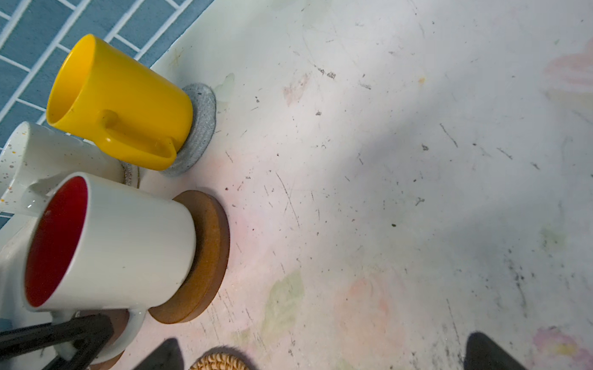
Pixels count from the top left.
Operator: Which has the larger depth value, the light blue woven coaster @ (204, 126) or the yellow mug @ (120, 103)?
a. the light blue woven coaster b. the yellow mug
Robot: a. the light blue woven coaster
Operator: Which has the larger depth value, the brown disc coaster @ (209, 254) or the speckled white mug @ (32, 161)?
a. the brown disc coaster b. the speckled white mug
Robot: b. the speckled white mug
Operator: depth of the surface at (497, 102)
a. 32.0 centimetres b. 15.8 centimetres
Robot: b. 15.8 centimetres
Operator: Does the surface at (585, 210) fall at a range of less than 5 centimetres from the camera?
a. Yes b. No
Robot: b. No
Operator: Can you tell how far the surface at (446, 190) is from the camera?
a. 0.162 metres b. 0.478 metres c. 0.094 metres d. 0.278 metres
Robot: a. 0.162 metres
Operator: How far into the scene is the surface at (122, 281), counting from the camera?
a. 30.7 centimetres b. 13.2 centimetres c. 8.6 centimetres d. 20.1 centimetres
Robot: d. 20.1 centimetres
